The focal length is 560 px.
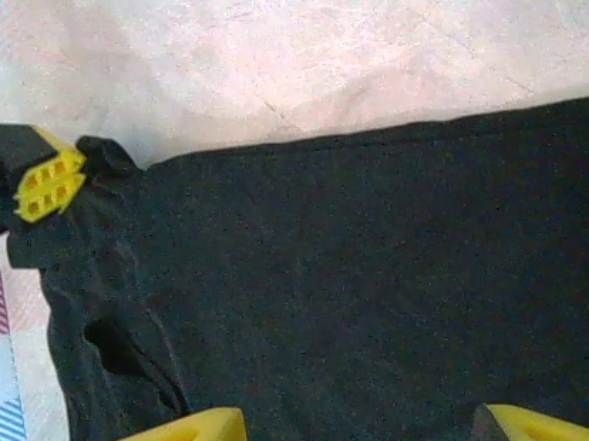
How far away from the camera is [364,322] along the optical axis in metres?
0.264

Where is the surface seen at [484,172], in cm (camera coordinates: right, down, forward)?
(7.3, -1.8, 20.8)

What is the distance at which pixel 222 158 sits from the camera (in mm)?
329

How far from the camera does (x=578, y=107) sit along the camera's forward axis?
18.1 cm

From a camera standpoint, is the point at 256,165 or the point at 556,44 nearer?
the point at 556,44

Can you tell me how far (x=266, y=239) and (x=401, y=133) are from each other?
10.7 centimetres

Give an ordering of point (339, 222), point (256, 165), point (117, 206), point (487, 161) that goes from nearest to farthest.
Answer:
point (487, 161) < point (339, 222) < point (256, 165) < point (117, 206)

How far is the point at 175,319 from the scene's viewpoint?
392 millimetres

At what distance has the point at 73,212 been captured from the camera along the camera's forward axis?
422 mm

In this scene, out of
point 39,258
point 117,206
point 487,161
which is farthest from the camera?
point 39,258

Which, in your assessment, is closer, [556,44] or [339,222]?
[556,44]

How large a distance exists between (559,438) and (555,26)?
0.521 ft

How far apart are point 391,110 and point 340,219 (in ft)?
0.188

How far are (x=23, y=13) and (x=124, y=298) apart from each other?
289 millimetres

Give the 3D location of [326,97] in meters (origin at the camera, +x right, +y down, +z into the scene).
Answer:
(0.016, -0.059, 0.270)

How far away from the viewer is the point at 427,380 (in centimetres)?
24.1

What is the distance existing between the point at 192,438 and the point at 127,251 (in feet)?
1.179

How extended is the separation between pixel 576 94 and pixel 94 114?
14.69 inches

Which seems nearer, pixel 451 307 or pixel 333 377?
pixel 451 307

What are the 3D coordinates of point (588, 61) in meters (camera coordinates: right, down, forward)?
(0.099, -0.053, 0.179)

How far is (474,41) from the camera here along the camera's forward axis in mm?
209

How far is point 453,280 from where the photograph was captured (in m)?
0.224

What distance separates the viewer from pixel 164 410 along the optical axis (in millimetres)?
421
